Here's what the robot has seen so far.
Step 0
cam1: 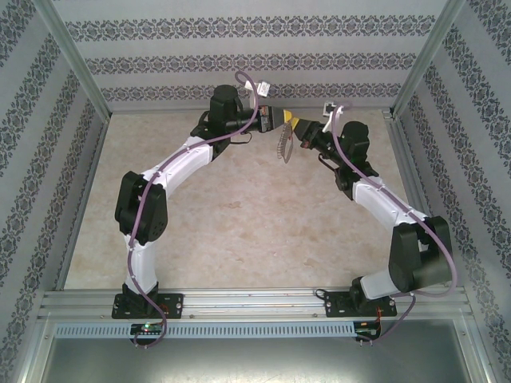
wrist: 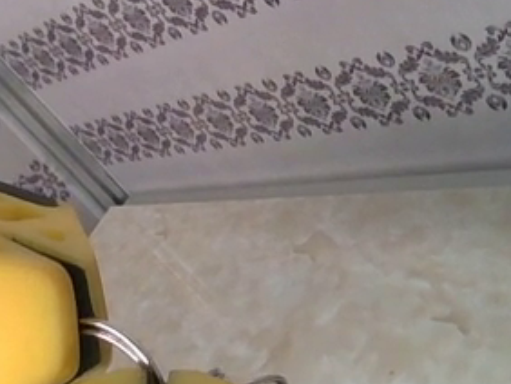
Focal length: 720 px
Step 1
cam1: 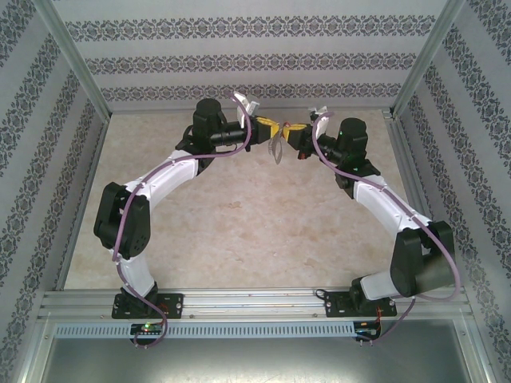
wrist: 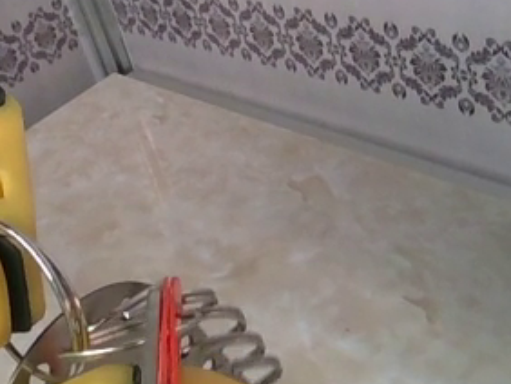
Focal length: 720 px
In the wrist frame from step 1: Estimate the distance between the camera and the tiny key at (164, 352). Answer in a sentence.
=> The tiny key at (164, 352) sits about 0.082 meters away.
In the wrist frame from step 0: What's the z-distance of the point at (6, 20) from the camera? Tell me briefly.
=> Close to 0.742 meters.
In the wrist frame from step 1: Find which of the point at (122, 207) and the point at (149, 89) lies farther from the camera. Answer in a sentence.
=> The point at (149, 89) is the more distant one.
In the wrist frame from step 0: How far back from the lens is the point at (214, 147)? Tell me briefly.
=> Somewhere near 0.743 meters.
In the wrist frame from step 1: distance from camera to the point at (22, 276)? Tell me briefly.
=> Looks like 0.096 meters.
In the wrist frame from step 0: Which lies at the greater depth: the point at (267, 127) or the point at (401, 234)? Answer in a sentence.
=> The farther one is the point at (267, 127).
